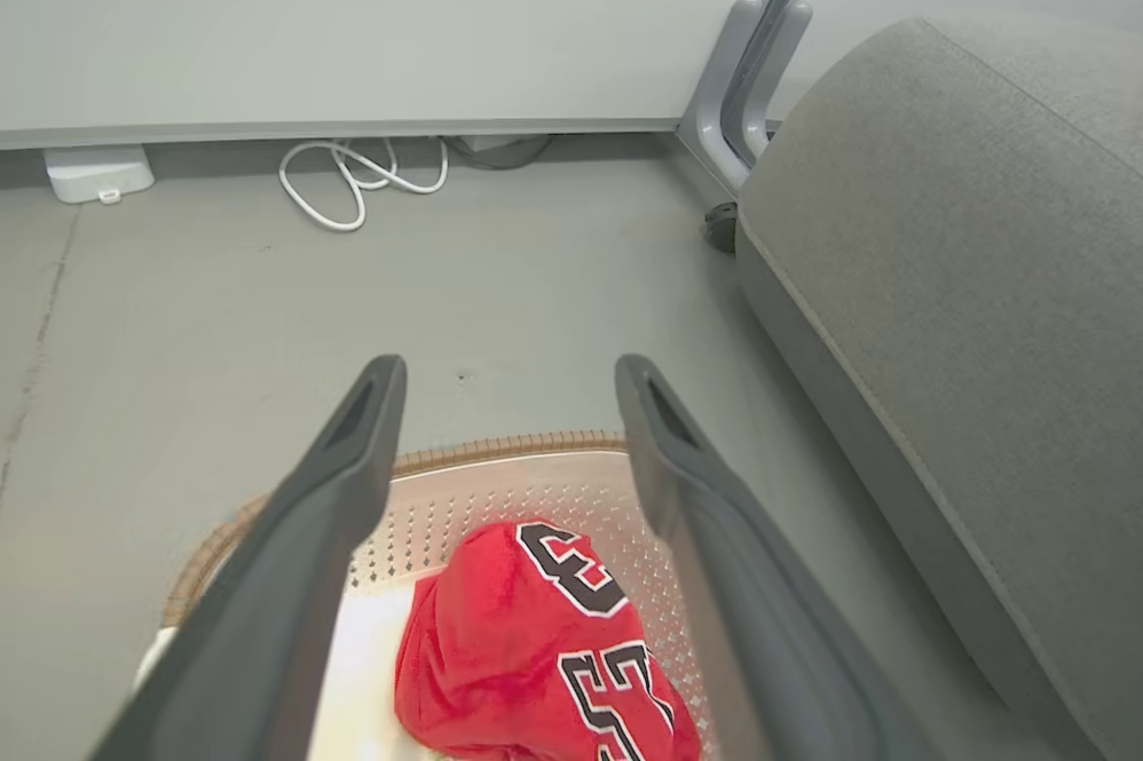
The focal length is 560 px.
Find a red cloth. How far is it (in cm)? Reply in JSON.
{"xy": [527, 682], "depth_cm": 29.1}
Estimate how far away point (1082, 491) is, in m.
0.302
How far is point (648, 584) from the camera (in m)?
0.379
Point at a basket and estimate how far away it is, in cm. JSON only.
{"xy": [553, 476], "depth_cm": 34.6}
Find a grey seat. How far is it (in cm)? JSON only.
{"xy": [1001, 232], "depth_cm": 33.9}
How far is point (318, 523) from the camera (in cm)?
7.1
